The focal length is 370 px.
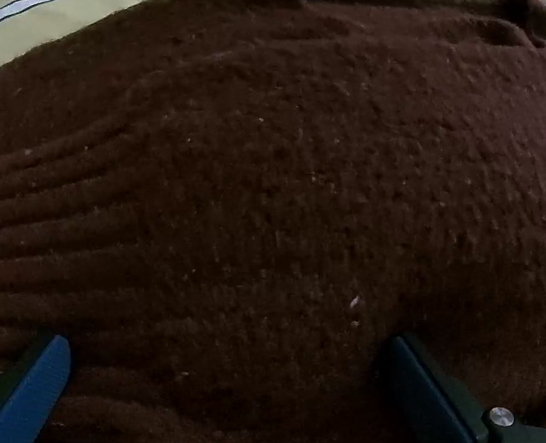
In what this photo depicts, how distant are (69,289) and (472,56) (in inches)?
7.56

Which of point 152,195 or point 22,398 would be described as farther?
point 152,195

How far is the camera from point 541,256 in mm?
107

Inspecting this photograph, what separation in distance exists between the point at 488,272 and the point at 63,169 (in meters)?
0.147

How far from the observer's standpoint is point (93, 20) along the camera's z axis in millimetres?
179

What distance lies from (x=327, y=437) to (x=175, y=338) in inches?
2.01

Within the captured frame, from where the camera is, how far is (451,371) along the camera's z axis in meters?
0.100

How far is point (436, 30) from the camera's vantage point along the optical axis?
165 mm

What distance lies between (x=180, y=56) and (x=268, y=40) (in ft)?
0.125

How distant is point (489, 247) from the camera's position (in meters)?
0.107

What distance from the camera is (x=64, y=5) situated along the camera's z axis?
0.191m

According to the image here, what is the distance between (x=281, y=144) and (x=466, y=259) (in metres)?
0.069

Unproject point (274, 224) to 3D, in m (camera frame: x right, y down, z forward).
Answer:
(0.000, 0.001, 0.106)

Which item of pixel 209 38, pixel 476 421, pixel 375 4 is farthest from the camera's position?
pixel 375 4

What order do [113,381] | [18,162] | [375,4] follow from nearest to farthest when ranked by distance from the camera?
1. [113,381]
2. [18,162]
3. [375,4]

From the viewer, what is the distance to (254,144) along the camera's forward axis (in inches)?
4.54

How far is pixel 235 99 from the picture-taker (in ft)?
0.406

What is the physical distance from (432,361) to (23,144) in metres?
0.159

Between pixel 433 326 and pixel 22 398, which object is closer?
pixel 22 398

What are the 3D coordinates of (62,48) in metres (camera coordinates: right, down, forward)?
(-0.097, -0.084, 0.143)

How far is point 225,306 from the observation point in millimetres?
98

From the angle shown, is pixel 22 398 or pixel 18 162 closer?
pixel 22 398

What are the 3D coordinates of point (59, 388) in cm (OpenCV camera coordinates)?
(-5.8, 4.7, 8.4)
